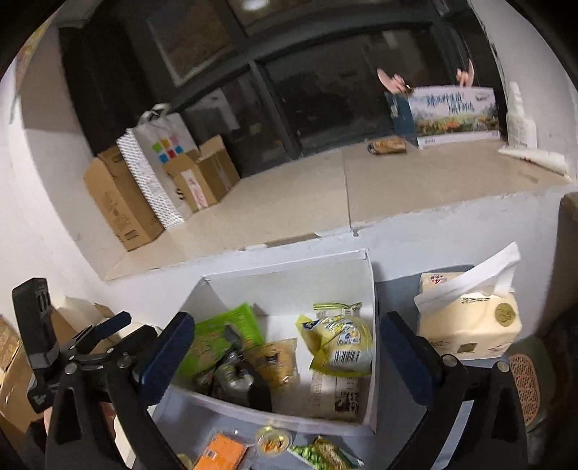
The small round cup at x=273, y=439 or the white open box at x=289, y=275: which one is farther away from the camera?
That would be the white open box.
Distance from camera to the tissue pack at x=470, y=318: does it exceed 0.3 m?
no
